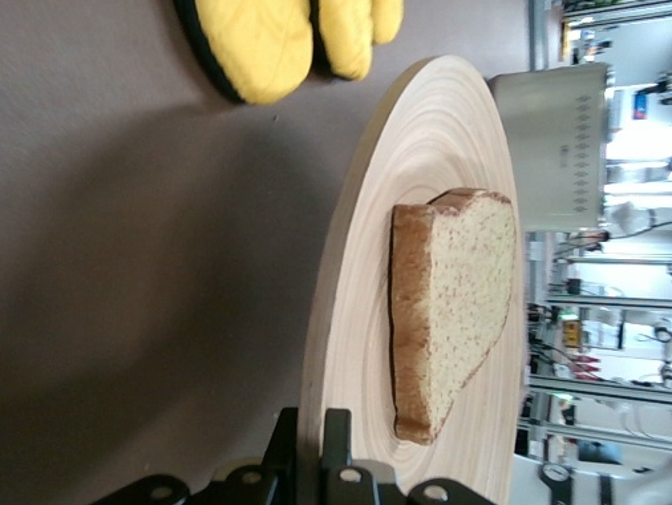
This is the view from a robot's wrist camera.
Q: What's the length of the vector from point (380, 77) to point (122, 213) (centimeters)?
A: Approximately 28 centimetres.
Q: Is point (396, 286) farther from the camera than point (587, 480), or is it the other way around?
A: My answer is point (587, 480).
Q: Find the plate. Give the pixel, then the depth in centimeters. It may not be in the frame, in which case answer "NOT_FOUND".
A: (368, 273), 20 centimetres
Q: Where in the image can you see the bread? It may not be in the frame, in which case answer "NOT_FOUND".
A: (454, 299)
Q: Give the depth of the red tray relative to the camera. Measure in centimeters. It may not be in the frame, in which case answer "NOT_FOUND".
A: NOT_FOUND
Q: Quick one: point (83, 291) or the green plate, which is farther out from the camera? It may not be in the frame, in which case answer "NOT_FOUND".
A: NOT_FOUND
